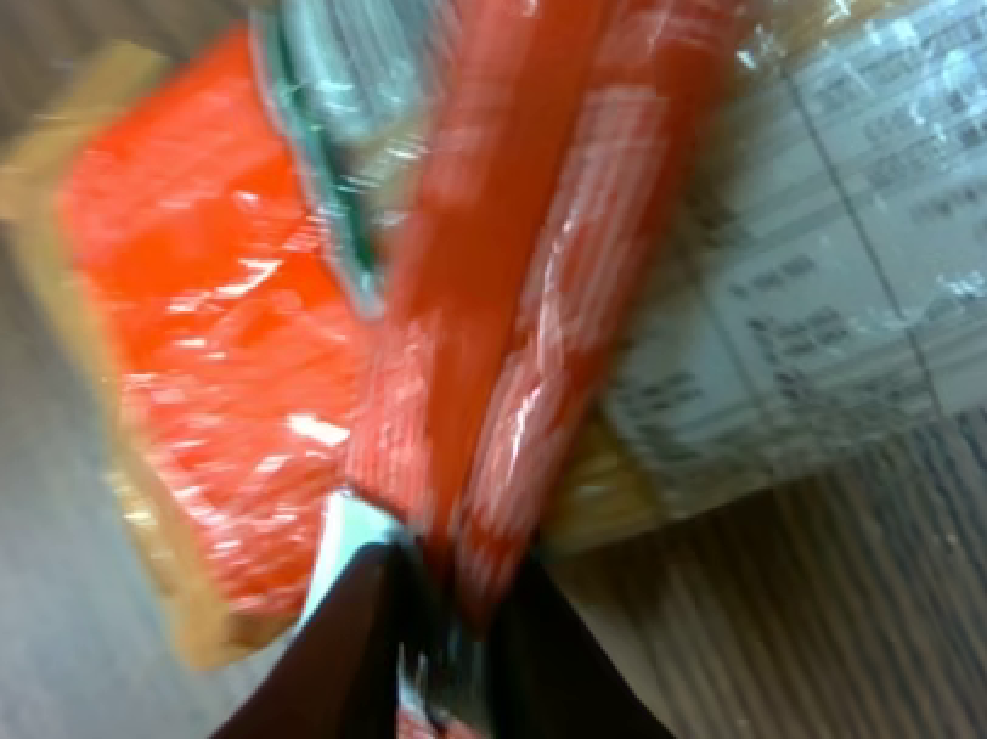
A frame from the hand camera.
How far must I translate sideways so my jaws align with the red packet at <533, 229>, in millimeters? Right by 8 mm
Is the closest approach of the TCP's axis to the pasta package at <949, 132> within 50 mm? No
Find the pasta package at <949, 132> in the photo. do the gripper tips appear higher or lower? Lower
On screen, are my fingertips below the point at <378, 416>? Yes
